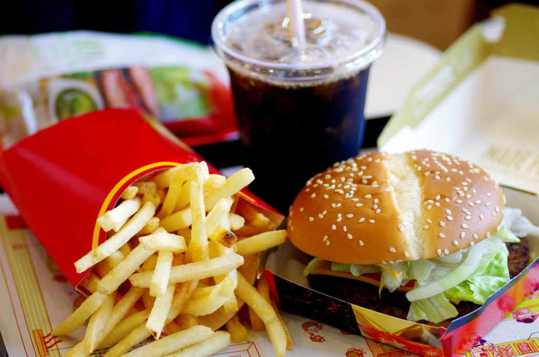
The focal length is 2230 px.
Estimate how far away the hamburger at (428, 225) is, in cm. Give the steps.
Opposite edges: (286, 233), (538, 233)
Actual span ≈ 12.7 cm
Span in the image = 538 − 286 = 252 px
Depth = focal length × actual span / span in the image = 2230 × 12.7 / 252 = 112.4 cm
